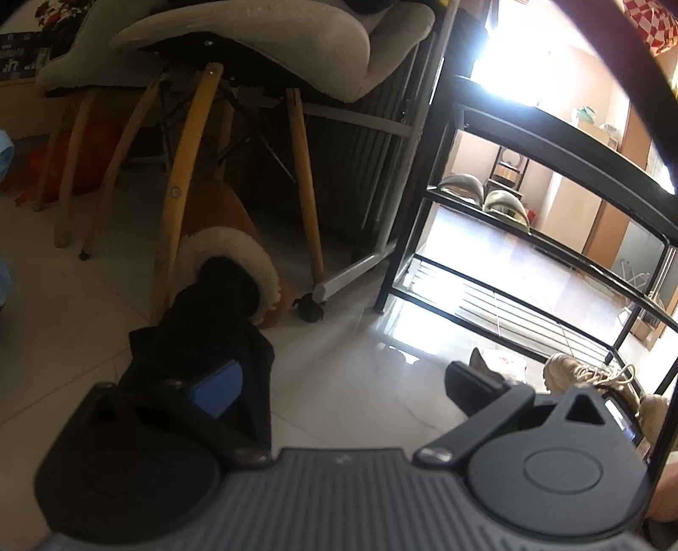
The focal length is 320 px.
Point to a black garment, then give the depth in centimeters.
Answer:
[198,339], 28.4 centimeters

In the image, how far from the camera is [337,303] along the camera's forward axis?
0.619 m

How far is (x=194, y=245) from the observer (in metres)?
0.382

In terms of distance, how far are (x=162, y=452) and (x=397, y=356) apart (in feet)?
1.598

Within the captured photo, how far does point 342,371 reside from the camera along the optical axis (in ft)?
1.466

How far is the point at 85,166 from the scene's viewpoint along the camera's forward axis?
2.423 feet

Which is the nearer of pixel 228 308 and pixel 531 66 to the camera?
pixel 228 308

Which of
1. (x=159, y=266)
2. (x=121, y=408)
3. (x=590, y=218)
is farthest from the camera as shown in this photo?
(x=590, y=218)

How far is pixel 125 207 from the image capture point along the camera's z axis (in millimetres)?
770

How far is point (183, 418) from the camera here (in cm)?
7.1

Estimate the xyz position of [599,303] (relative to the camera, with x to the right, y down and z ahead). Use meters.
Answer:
(1.662, 0.099, 1.510)

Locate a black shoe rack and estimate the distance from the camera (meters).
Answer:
(529, 237), 0.480 meters

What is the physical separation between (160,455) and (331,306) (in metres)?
0.551

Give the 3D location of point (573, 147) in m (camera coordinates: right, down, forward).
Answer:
(0.398, -0.240, 0.386)

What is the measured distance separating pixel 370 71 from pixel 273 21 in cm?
31.0

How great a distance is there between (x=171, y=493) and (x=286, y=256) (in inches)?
28.68

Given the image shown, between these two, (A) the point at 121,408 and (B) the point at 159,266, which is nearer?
(A) the point at 121,408

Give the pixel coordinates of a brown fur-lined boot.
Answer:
(229, 254)

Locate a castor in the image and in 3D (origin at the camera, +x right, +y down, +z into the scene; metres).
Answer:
(309, 309), at (-0.052, 0.035, 0.527)

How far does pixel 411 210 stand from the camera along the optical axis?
548 millimetres

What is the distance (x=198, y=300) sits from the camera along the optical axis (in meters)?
0.341
